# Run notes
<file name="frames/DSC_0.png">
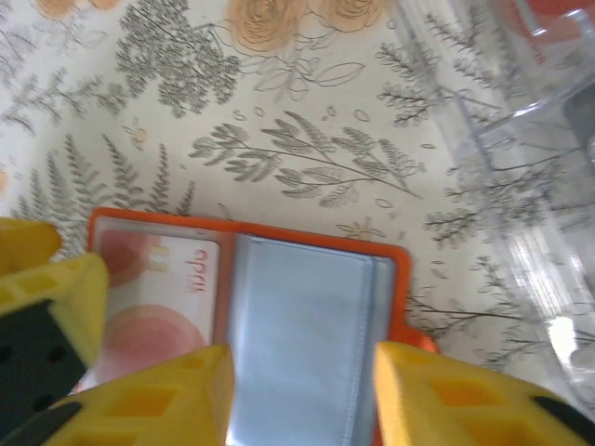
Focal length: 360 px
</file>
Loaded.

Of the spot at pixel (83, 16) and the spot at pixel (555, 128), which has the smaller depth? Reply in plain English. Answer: It looks like the spot at pixel (555, 128) is nearer.
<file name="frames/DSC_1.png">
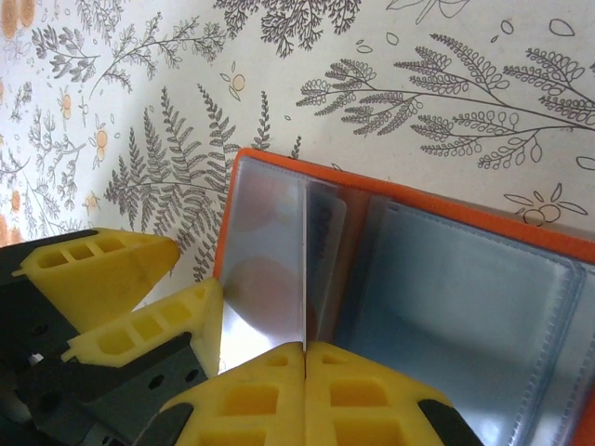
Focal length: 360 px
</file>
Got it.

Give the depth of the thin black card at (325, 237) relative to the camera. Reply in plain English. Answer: Somewhere near 134 mm.
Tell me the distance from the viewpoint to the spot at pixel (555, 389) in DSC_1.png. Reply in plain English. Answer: It's 93 mm away.
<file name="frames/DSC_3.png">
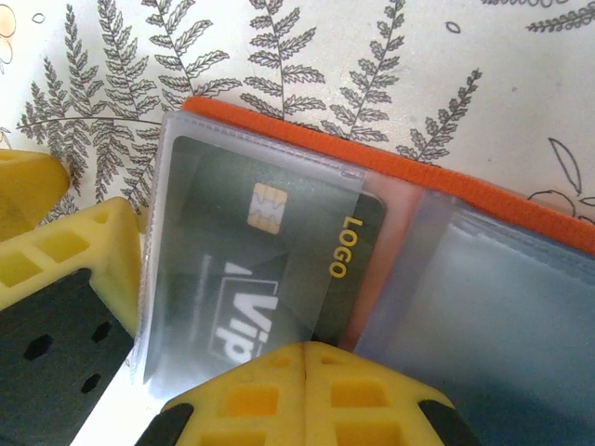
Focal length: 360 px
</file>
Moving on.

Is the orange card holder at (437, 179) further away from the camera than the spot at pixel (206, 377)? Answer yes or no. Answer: No.
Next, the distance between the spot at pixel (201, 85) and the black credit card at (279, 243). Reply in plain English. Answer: roughly 50 mm
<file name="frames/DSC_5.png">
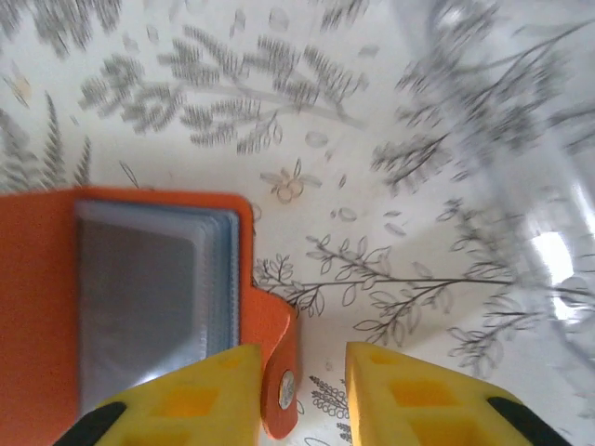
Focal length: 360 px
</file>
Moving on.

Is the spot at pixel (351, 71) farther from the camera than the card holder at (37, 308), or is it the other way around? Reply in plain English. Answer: The farther one is the card holder at (37, 308).
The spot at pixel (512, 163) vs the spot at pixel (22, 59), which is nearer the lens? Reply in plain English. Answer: Going with the spot at pixel (512, 163).
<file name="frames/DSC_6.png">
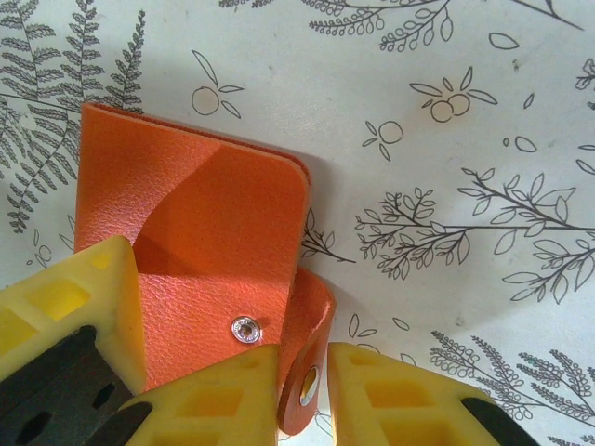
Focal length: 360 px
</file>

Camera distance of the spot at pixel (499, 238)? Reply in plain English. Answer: Looks like 90 mm.
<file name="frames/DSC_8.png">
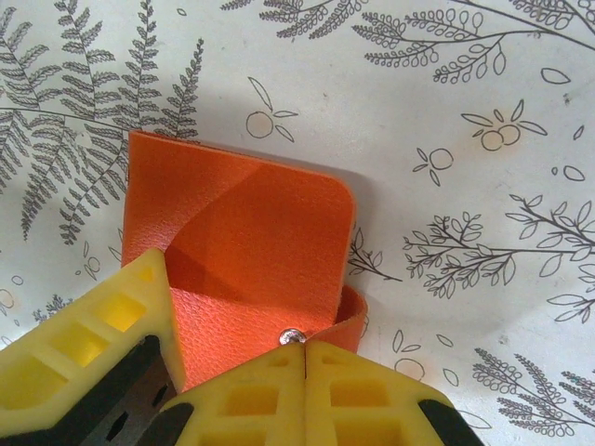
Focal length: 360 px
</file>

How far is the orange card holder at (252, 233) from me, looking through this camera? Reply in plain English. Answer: Approximately 105 mm.
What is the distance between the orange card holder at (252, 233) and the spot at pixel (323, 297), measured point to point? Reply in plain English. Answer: I'd say 28 mm.
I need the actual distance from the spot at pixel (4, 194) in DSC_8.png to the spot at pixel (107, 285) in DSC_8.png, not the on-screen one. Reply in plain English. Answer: My estimate is 93 mm.
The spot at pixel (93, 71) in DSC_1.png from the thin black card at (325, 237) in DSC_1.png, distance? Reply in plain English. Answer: Best guess: 208 mm.
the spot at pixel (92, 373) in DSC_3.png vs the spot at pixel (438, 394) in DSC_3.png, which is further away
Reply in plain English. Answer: The spot at pixel (92, 373) in DSC_3.png.
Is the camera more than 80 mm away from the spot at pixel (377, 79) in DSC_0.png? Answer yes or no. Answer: Yes.
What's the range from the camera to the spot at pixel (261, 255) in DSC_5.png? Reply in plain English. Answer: About 117 mm from the camera.
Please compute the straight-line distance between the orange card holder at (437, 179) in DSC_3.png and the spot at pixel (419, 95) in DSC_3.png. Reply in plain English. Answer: Somewhere around 18 mm.
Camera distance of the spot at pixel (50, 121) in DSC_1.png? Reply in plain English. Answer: Its depth is about 280 mm.
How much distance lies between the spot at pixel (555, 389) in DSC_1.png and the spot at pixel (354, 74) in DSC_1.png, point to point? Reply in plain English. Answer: Best guess: 114 mm.
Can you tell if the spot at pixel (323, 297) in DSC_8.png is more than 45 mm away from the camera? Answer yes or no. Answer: Yes.
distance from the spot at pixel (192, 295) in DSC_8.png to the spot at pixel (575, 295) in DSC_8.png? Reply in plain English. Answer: 108 mm or so.
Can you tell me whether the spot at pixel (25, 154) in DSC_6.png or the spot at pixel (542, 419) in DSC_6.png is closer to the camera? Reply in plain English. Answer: The spot at pixel (542, 419) in DSC_6.png is closer to the camera.
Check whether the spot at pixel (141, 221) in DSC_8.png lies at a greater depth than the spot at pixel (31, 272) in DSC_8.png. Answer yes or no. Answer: No.
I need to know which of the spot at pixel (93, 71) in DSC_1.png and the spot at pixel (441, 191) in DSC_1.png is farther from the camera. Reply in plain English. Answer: The spot at pixel (93, 71) in DSC_1.png is the farther one.
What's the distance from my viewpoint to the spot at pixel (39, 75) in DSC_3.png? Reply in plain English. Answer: 128 mm or so.
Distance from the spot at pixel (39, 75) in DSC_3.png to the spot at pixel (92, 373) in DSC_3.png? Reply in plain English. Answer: Somewhere around 105 mm.
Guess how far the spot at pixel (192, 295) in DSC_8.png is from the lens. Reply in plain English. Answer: Approximately 115 mm.
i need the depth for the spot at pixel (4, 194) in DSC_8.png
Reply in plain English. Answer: Its depth is about 146 mm.
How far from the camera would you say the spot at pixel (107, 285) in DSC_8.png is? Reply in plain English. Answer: Somewhere near 92 mm.
